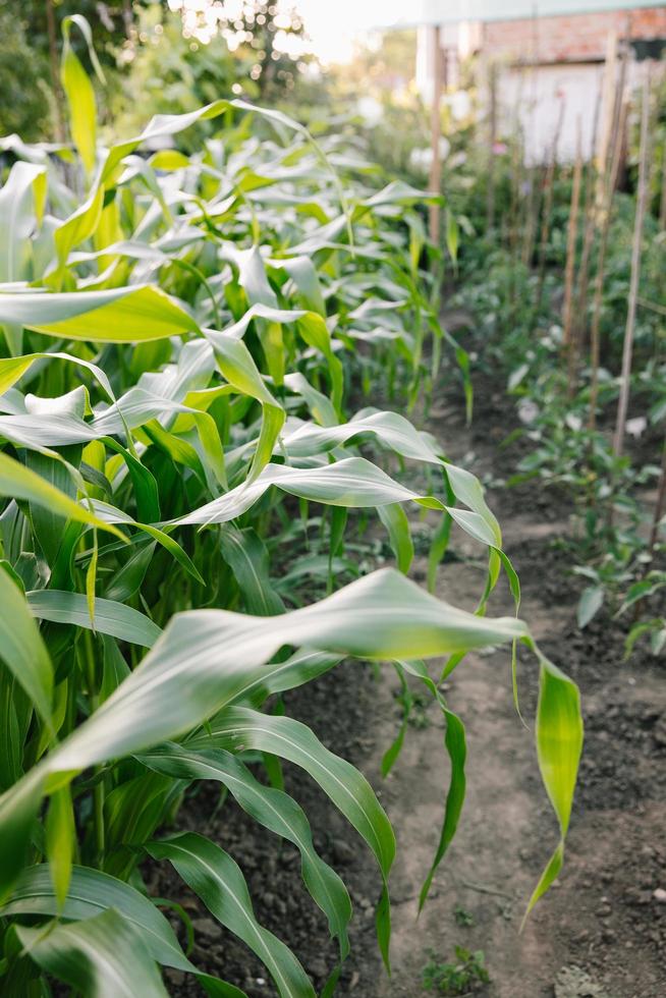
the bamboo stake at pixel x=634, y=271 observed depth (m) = 4.6
